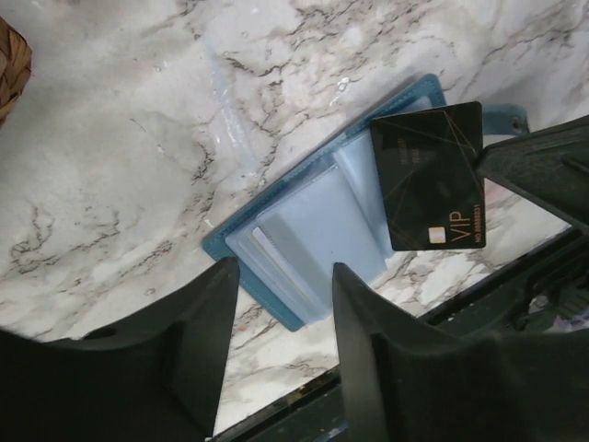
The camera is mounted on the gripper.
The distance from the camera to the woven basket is 12.4 centimeters.
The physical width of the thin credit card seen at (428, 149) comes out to 5.1 centimeters.
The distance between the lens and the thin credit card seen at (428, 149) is 18.7 centimeters.
